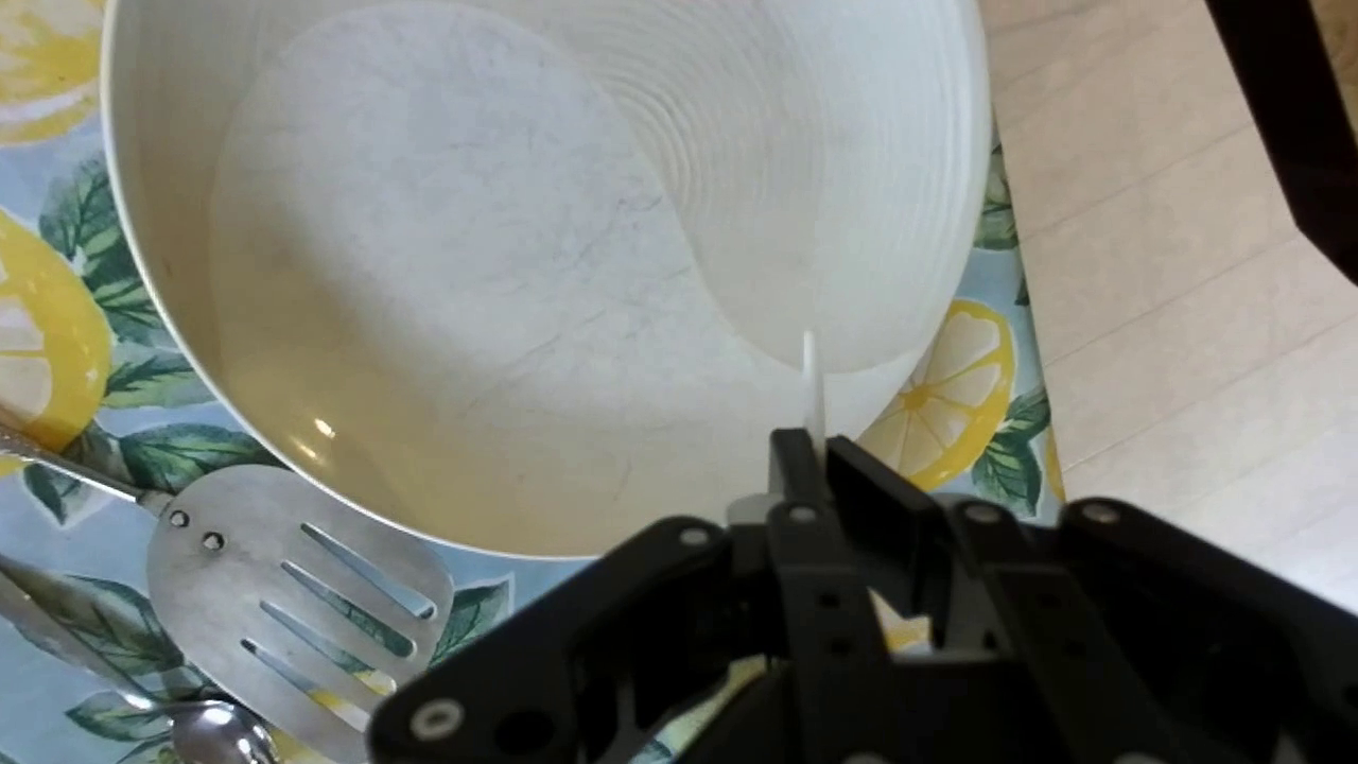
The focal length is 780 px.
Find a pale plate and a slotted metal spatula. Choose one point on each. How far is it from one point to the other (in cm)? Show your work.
Pale plate: at (477, 266), depth ≈ 22.1 cm
Slotted metal spatula: at (266, 553), depth ≈ 23.2 cm
Gap across the image ≈ 10.6 cm
Depth gap = 23.2 − 22.1 = 1.1 cm
Total distance = √(gap across the image² + depth gap²) = √(10.6² + 1.1²) = 10.7 cm
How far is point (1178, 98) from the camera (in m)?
1.15
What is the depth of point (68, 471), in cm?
21.5
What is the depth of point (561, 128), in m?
0.21
